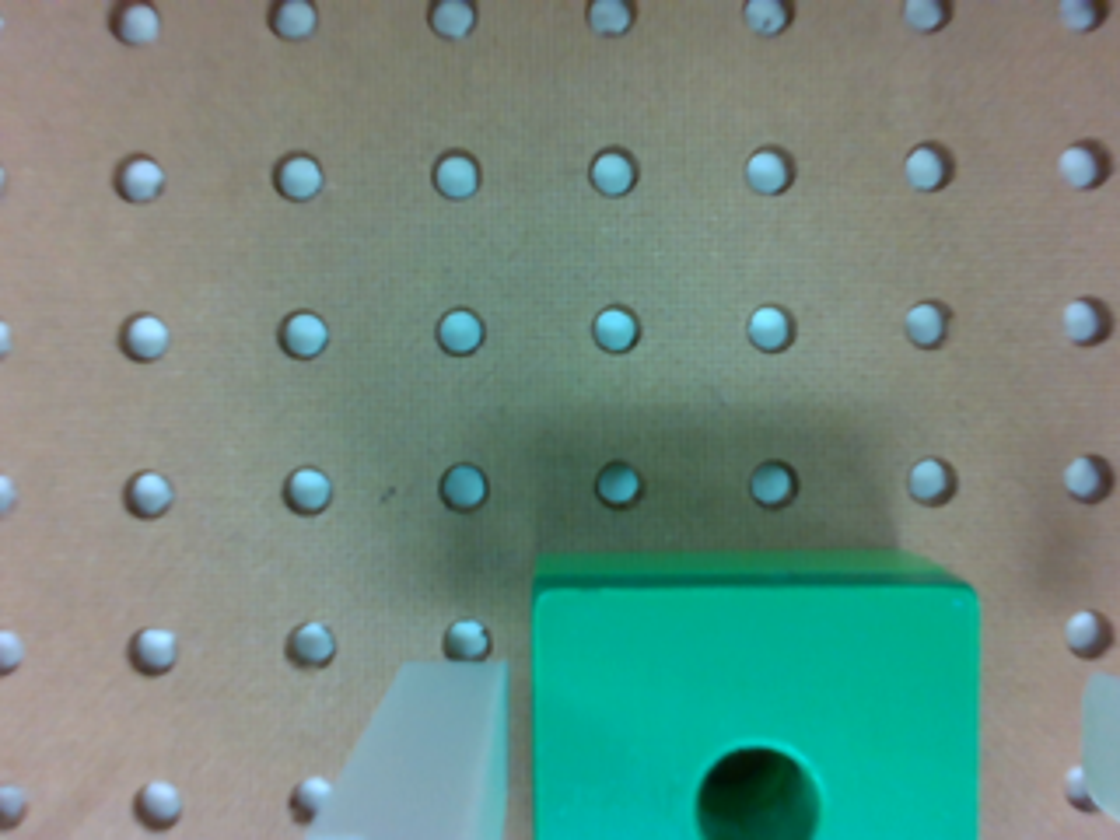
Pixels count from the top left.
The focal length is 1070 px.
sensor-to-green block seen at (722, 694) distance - 14.4 cm
